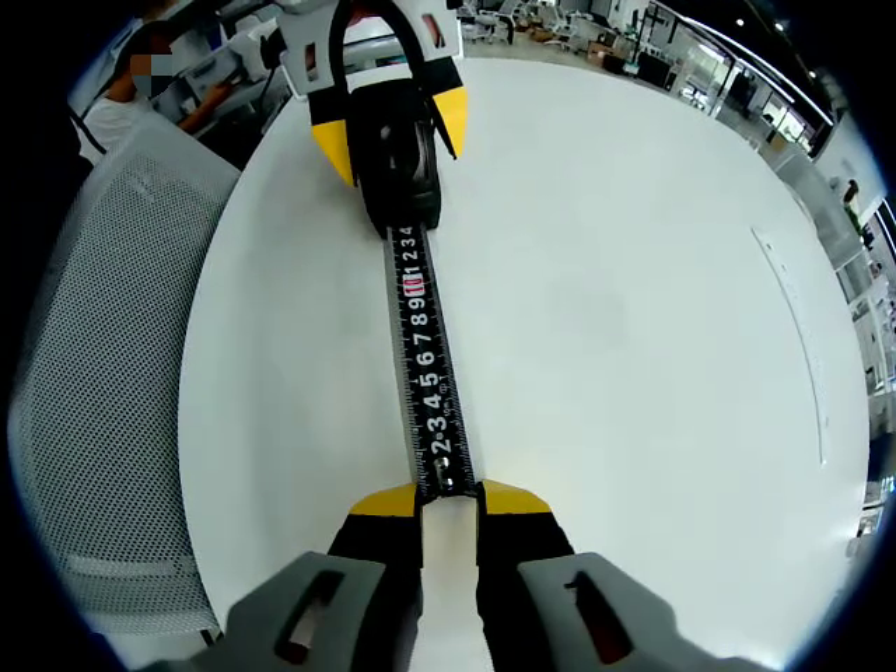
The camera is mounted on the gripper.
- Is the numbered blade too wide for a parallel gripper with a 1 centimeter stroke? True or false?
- true
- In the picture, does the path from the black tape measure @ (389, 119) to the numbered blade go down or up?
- down
